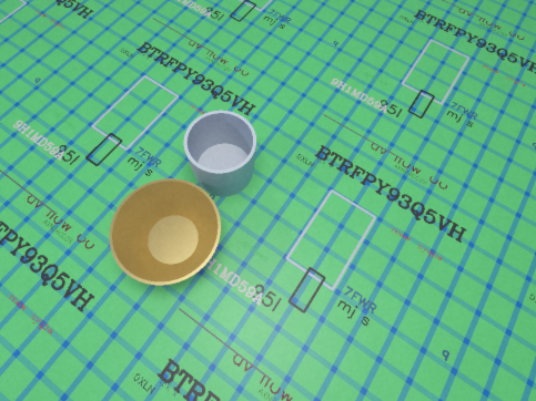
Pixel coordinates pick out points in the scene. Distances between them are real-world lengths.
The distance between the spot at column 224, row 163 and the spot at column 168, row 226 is 3.1 in.
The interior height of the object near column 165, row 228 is 1.3 in.
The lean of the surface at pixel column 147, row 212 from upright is 32 deg.
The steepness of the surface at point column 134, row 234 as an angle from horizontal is 58 deg.
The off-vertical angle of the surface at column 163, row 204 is 32 deg.
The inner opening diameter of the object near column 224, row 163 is 2.1 in.
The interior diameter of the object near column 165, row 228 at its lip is 3.3 in.
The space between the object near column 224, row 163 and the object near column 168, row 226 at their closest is 0.3 in.
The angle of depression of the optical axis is 69 deg.
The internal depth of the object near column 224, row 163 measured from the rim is 1.9 in.
